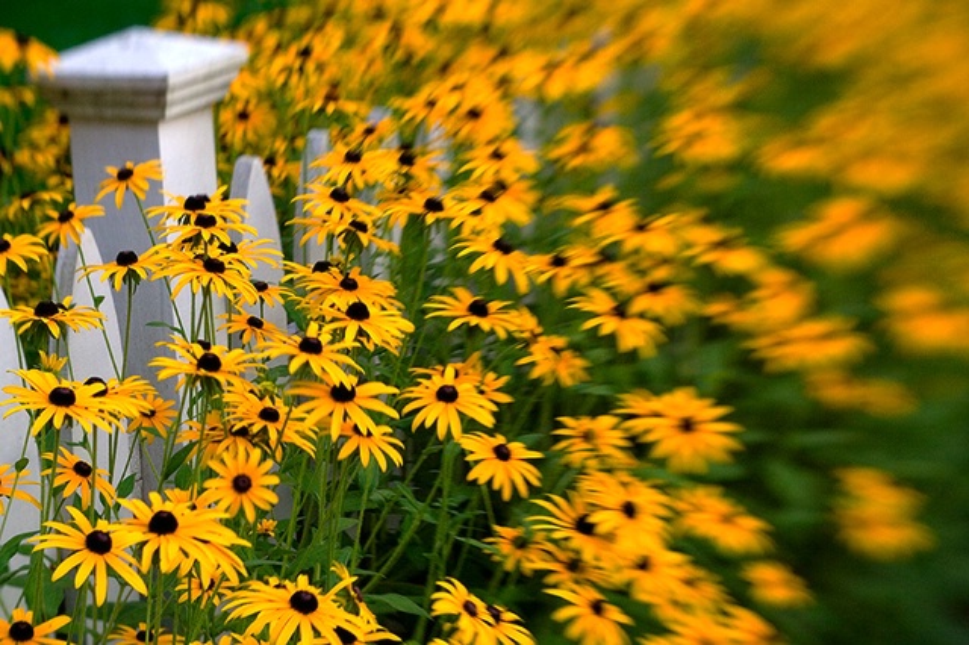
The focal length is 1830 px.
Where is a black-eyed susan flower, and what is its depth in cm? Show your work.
Location: (183, 536)
Opposite edges: (118, 501), (244, 567)
Apparent size = sqrt((244 - 118)^2 + (567 - 501)^2) = 142 px
True size ≈ 7.8 cm
Distance from the camera = focal length * true size / apparent size = 1830 * 7.8 / 142 = 100.5 cm
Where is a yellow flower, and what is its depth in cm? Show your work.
Location: (93, 553)
Opposite edges: (46, 524), (147, 589)
Apparent size = sqrt((147 - 46)^2 + (589 - 524)^2) = 120 px
True size ≈ 6.7 cm
Distance from the camera = focal length * true size / apparent size = 1830 * 6.7 / 120 = 102.2 cm
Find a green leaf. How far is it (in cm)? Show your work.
Location: (398, 603)
Opposite edges: (368, 595), (429, 616)
Apparent size = sqrt((429 - 368)^2 + (616 - 595)^2) = 65 px
True size ≈ 4.3 cm
Distance from the camera = focal length * true size / apparent size = 1830 * 4.3 / 65 = 121.1 cm
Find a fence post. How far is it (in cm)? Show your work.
Location: (141, 127)
Opposite edges: (146, 28), (146, 482)
Apparent size = 482 - 28 = 454 px
True size ≈ 35.0 cm
Distance from the camera = focal length * true size / apparent size = 1830 * 35.0 / 454 = 141.1 cm
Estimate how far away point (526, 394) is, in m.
1.49
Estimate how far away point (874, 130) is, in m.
1.35
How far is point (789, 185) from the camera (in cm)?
152.1
